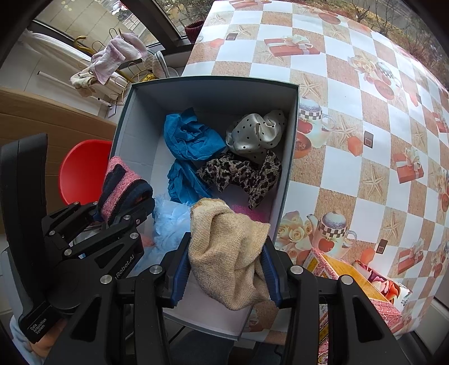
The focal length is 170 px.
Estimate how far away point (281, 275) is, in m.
0.072
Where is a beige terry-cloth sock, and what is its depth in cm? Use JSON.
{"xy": [226, 242], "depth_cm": 8.8}
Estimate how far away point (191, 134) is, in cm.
19.9
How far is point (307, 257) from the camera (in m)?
0.220
